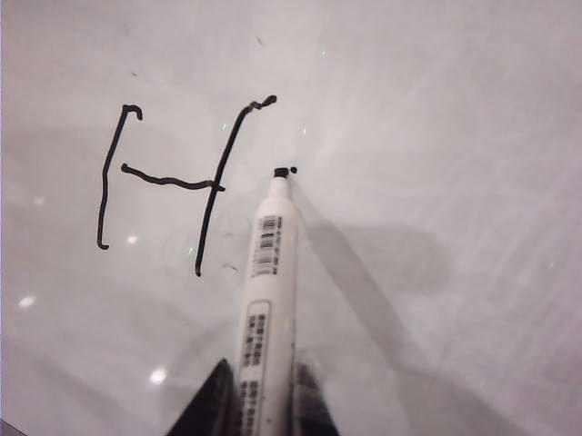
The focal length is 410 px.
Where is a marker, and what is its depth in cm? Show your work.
Pixel: (265, 336)
Edges: (242, 300), (295, 303)
Apparent size = √((295 - 242)² + (303 - 300)²) = 53 px
Real size ≈ 1.4 cm
Distance = focal length · real size / apparent size = 410 · 1.4 / 53 = 10.8 cm
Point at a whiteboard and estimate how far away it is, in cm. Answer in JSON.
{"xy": [425, 118], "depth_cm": 13.8}
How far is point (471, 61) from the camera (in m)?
0.128
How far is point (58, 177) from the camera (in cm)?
20.1
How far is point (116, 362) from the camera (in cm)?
23.2
